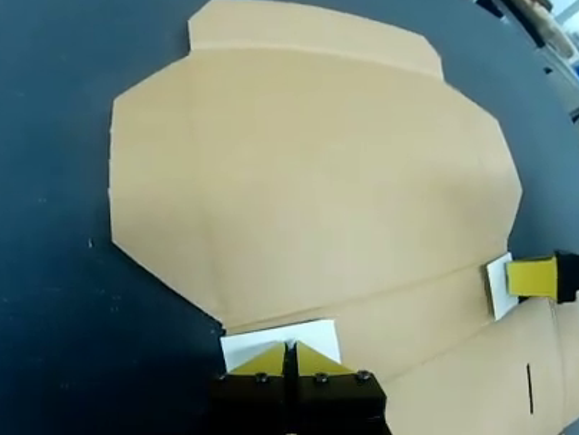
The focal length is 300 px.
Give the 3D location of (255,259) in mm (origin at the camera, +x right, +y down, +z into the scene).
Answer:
(-14, 17, 122)

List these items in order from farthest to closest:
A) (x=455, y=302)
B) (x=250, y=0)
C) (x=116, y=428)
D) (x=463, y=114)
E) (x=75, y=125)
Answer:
1. (x=463, y=114)
2. (x=250, y=0)
3. (x=455, y=302)
4. (x=75, y=125)
5. (x=116, y=428)

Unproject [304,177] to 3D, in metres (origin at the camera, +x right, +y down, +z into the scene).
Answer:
(0.007, -0.019, 0.141)

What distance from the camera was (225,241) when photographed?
0.120 meters

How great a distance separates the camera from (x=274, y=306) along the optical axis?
118 mm

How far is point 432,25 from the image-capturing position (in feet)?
0.823

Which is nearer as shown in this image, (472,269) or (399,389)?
(399,389)

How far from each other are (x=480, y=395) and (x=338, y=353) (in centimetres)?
10.8

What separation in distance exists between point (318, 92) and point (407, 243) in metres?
0.096

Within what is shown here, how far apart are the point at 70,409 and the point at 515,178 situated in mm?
326

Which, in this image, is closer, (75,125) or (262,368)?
(262,368)

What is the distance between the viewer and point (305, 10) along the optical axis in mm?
189

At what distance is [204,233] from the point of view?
0.390 feet

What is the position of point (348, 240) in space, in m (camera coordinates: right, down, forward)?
(0.027, 0.010, 0.137)

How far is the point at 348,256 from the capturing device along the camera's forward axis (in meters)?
0.134

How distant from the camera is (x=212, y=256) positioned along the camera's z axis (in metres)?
0.117

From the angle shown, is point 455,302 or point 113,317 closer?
point 113,317

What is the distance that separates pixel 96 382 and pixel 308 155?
13.9 cm

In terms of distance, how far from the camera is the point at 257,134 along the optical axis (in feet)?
0.461

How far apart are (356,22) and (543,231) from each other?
9.50 inches

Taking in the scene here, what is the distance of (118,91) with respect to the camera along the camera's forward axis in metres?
0.128

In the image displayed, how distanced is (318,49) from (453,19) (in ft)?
0.880

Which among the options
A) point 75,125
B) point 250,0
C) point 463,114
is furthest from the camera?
point 463,114
